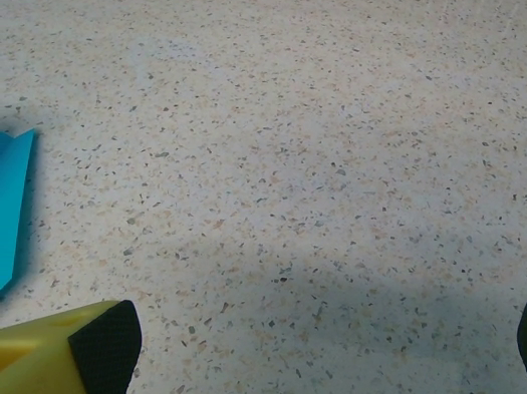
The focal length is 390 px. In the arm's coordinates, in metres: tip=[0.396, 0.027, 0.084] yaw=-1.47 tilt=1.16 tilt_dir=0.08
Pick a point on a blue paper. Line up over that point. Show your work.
Blue paper: at (12, 203)
Spot straight below the gripper: (318, 391)
Gap right in the picture ~ -0.155 m
Gap up in the picture ~ 0.082 m
Picture right, in the arm's axes = (cos(yaw), sin(yaw)) = (cos(-1.47), sin(-1.47)) = (0.101, -0.995)
Picture up, in the arm's axes = (-sin(yaw), cos(yaw)) = (0.995, 0.101)
Move = gap right * picture right + gap up * picture up = -0.155 * (0.101, -0.995) + 0.082 * (0.995, 0.101) = (0.066, 0.163) m
Target = tip + move = (0.396, 0.027) + (0.066, 0.163) = (0.462, 0.190) m
Length of the move = sqrt(0.066**2 + 0.163**2) = 0.176 m
Lined up to begin with (within 0.02 m)? 0.176 >= 0.02, so no
